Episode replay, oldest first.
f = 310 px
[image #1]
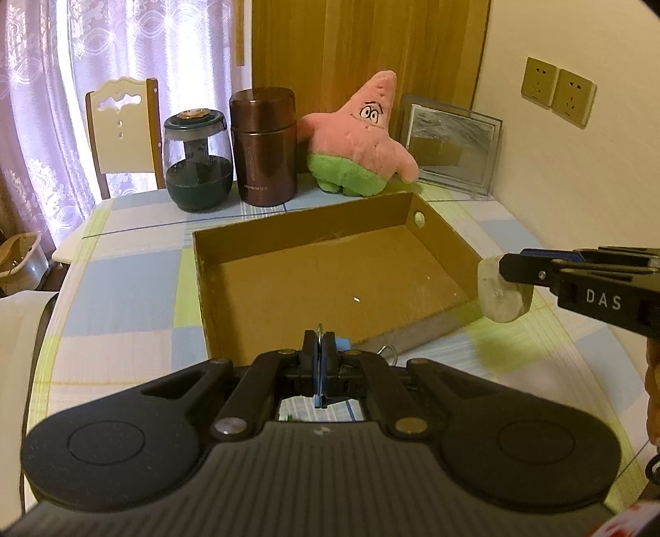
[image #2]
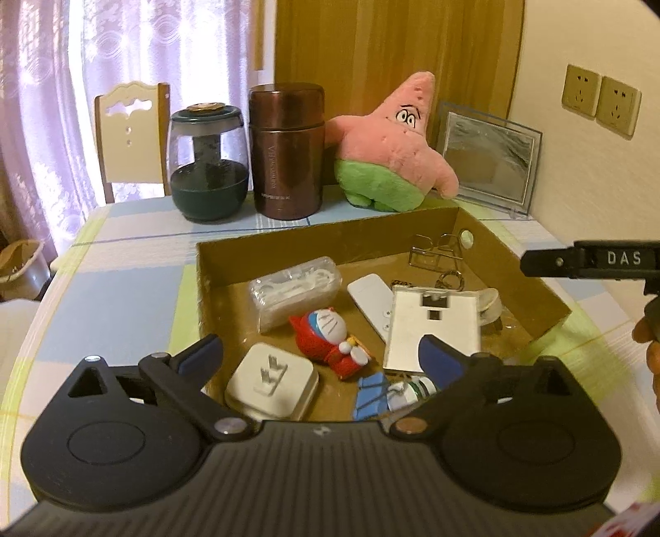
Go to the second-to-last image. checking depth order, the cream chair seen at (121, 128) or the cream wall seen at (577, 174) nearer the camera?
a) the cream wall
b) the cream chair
a
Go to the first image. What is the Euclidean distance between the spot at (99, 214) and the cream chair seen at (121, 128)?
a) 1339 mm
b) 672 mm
b
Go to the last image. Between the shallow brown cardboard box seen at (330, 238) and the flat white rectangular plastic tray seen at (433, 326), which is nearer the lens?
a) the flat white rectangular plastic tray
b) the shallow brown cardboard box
a
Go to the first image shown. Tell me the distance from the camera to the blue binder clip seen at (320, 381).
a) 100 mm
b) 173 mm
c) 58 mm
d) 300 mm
a
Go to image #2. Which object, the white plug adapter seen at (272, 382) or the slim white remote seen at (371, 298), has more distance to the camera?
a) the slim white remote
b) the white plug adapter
a
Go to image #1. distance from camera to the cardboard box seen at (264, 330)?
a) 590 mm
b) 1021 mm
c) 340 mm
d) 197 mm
c
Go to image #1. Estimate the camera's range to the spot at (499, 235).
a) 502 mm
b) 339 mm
a
